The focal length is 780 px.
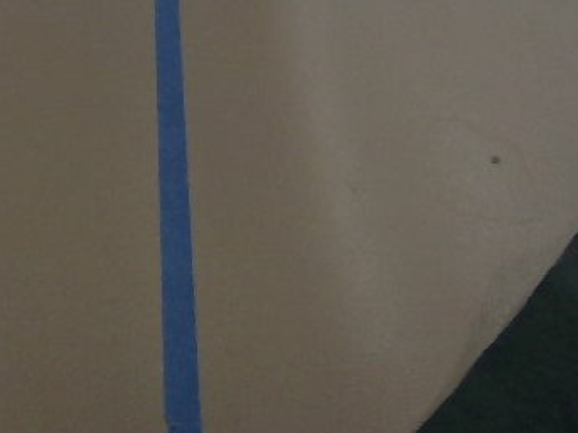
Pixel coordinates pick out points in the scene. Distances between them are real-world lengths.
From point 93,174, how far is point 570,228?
0.554ft

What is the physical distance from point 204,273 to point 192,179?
0.04 meters

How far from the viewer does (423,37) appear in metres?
0.33

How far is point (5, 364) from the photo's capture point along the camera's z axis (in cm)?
22.1

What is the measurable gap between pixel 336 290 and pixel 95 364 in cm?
7.9

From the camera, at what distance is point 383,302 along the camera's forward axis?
0.26 meters

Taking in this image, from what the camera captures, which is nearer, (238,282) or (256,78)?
(238,282)

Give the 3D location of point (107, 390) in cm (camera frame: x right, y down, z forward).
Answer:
(-5.1, 4.9, 22.2)

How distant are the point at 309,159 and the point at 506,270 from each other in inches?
3.02

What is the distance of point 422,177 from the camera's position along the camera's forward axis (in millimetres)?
288

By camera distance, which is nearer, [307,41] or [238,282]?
[238,282]

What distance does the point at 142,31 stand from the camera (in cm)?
30.5

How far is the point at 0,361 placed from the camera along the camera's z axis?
0.725 ft

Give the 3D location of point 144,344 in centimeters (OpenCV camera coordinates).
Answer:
(-4.3, 3.8, 23.2)

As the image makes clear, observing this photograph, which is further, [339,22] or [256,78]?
[339,22]

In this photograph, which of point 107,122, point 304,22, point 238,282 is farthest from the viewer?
point 304,22

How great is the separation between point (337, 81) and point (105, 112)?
9.2 centimetres

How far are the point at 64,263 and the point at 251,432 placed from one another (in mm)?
77

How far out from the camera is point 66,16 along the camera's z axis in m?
0.30

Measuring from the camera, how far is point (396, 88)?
1.023 ft

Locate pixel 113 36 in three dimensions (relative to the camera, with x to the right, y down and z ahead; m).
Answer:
(-0.069, -0.071, 0.301)

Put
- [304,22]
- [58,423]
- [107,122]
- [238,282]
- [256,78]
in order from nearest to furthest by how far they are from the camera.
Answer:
[58,423] → [238,282] → [107,122] → [256,78] → [304,22]

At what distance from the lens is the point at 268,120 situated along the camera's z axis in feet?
0.95
